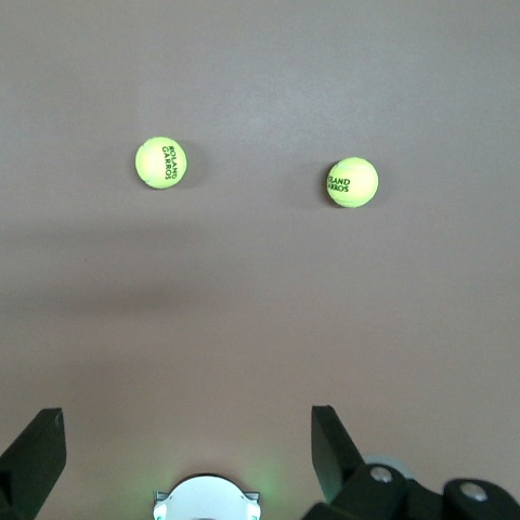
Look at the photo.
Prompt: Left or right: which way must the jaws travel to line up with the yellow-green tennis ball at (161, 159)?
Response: left

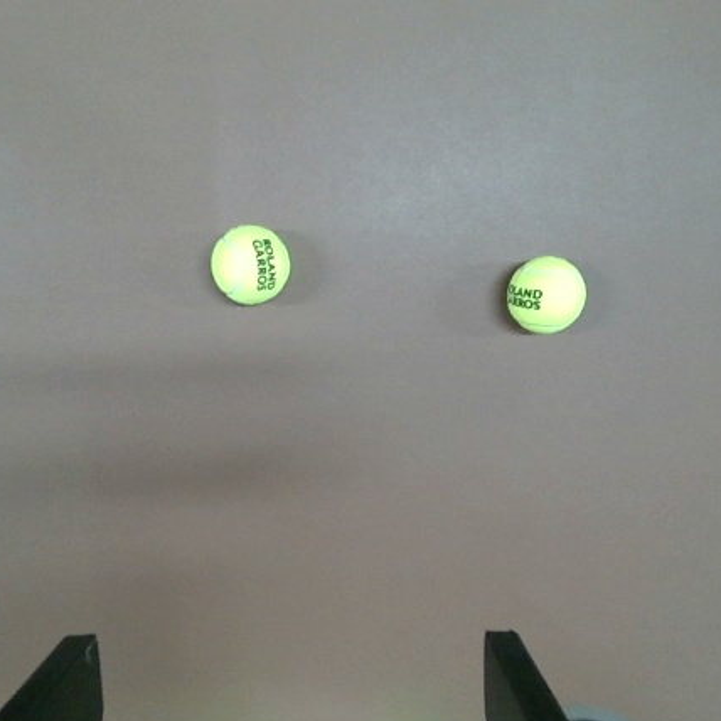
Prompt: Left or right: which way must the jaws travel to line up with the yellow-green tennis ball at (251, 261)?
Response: left

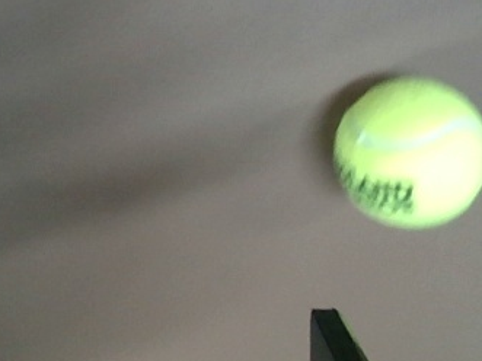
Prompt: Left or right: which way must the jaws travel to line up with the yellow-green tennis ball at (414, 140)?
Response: right

